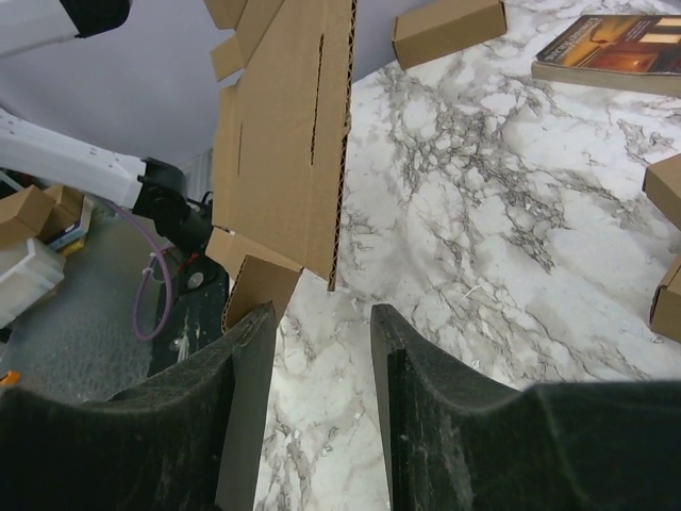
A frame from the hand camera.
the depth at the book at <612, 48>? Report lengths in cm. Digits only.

52.6

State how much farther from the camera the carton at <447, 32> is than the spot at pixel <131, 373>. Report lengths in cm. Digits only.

10.4

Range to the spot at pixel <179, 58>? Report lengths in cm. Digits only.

75.8

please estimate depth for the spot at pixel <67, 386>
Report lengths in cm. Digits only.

63.1

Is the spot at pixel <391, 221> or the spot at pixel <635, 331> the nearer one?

spot at pixel <635, 331>

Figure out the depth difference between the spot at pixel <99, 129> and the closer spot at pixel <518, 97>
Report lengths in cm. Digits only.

24.6

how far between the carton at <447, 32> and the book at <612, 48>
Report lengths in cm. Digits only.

25.8

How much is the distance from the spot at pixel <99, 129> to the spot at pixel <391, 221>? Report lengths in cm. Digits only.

64.7

